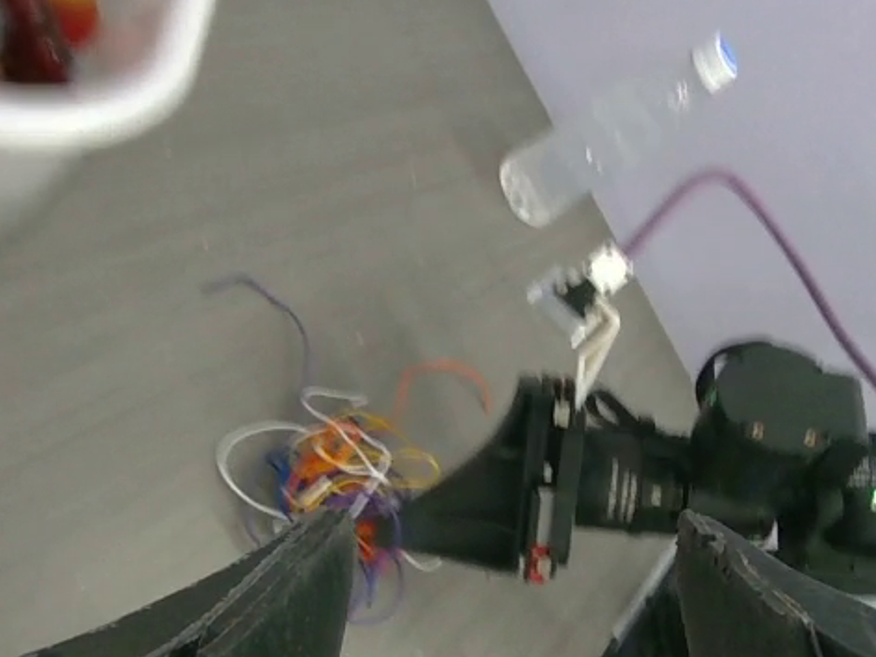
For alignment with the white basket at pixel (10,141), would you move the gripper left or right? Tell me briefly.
Should be left.
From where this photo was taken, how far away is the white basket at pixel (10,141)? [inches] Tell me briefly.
Depth: 8.7 inches.
